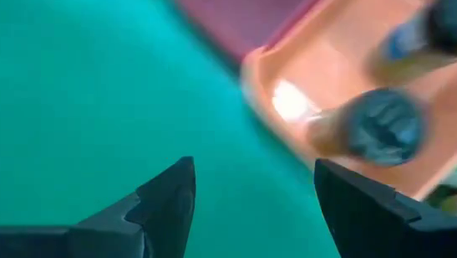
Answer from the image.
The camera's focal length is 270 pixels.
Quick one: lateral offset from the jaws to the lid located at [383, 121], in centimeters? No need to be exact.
My estimate is 7 centimeters to the right.
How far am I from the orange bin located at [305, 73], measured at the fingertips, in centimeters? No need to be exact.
About 17 centimeters from the orange bin located at [305, 73].
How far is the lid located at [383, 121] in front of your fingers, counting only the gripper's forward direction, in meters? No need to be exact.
Estimated 0.04 meters.
